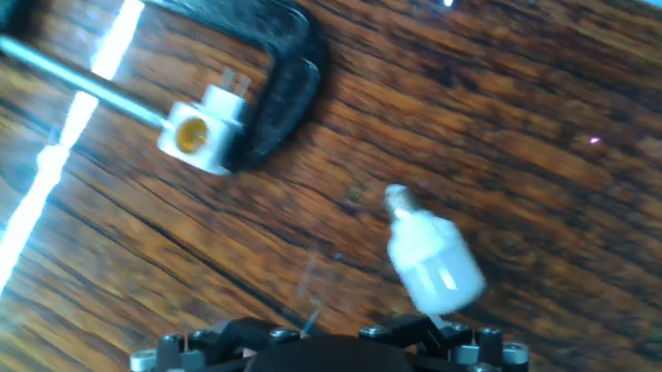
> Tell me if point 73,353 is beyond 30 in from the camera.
no
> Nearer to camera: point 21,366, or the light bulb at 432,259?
The light bulb at 432,259, I think.
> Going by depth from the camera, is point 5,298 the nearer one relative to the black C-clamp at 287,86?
no
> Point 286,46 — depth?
Somewhere near 36.6 cm.
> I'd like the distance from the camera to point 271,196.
Depth: 38.7 cm.
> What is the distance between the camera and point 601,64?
Around 34.6 cm.
